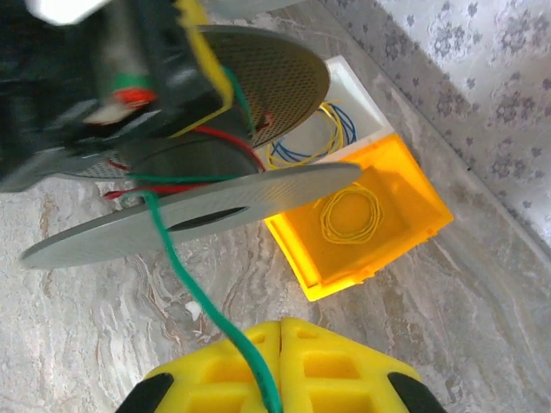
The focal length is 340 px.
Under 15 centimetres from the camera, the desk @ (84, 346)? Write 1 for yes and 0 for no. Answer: 0
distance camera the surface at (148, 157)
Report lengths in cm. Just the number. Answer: 19
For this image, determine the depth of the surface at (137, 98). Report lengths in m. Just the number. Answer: 0.09
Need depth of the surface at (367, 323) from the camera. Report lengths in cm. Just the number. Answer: 41
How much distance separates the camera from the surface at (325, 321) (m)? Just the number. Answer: 0.41
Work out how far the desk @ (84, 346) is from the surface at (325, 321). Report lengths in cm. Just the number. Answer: 27
